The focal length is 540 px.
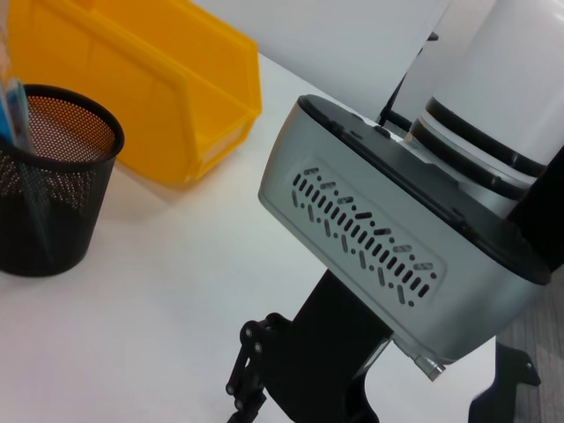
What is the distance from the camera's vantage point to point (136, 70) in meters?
0.429

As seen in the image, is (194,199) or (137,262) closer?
(137,262)

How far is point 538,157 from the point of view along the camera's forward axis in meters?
0.185

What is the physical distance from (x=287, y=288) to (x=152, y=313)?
12.6cm

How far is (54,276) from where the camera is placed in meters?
0.373

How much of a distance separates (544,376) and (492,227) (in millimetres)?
1945

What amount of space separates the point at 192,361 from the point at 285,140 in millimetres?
253

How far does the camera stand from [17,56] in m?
0.475

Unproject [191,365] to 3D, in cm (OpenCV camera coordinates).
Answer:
(-5.7, 10.3, 36.6)

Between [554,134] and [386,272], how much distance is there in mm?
90

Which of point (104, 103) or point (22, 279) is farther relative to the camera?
point (104, 103)

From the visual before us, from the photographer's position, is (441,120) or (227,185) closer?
(441,120)

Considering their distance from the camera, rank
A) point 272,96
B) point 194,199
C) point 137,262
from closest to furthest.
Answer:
point 137,262 < point 194,199 < point 272,96

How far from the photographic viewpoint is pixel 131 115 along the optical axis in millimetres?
454

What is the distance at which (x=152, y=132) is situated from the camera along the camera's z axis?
455 millimetres

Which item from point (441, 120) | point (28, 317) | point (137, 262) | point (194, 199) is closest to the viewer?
point (441, 120)

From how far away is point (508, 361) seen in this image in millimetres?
1661

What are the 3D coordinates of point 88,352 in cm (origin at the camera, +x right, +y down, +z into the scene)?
(-11.8, 8.8, 34.1)

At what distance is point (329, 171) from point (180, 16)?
443 mm

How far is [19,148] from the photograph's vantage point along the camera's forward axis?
0.302 meters

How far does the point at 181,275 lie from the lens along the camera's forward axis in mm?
422

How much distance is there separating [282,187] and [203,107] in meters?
0.425

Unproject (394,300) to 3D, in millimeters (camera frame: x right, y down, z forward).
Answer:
(30, 22, 139)
